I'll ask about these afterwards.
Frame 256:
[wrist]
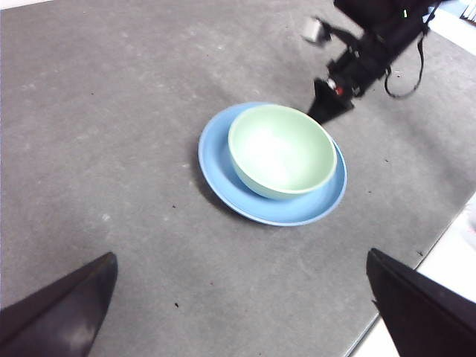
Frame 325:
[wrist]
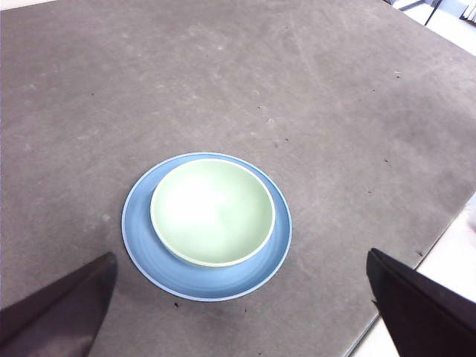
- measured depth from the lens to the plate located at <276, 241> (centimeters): 41.4
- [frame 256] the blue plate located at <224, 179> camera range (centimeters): 45.8
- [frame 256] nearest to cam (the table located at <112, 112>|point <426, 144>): table located at <112, 112>
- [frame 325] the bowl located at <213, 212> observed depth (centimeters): 43.3
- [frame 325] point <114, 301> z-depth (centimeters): 35.4
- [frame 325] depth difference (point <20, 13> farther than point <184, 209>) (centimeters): 18.7
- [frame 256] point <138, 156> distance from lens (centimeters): 46.8
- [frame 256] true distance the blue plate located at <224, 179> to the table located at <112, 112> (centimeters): 20.6
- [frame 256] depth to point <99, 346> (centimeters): 32.4
